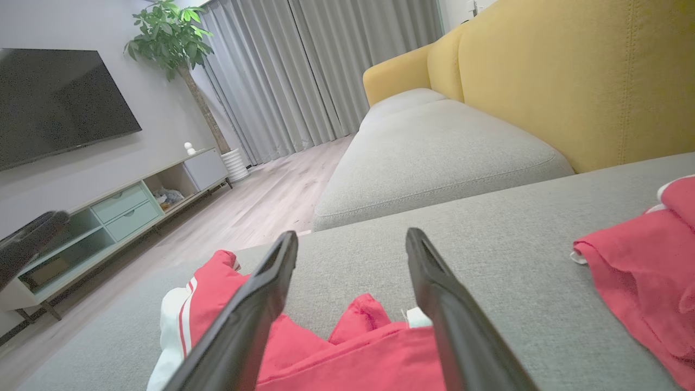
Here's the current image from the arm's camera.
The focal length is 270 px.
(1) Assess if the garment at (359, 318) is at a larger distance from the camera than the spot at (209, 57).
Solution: nope
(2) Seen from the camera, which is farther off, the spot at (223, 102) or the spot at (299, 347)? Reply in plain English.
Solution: Farther: the spot at (223, 102)
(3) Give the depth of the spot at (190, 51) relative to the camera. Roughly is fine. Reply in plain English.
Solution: 2.8 metres or so.
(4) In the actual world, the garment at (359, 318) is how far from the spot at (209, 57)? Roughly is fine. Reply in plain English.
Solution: ~4.3 metres
